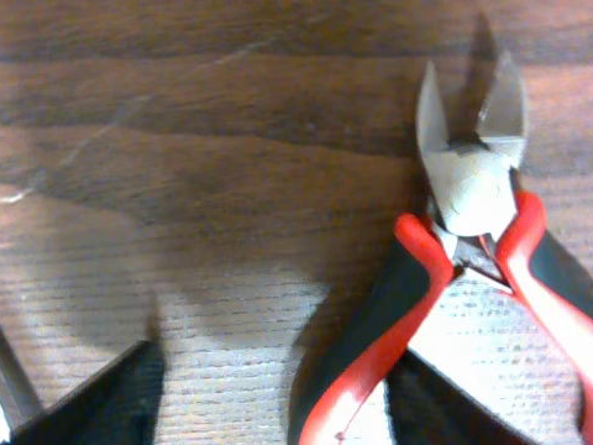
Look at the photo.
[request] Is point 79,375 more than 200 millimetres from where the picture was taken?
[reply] No.
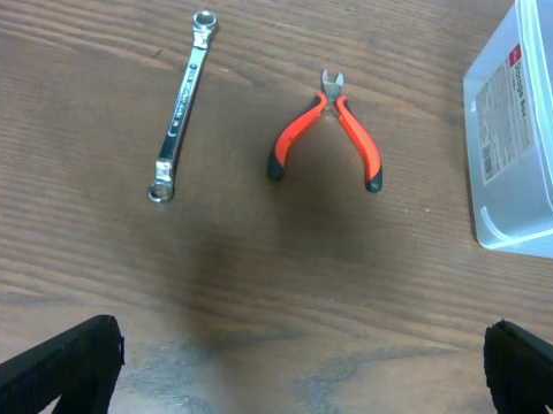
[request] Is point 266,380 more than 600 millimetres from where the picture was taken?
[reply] No.
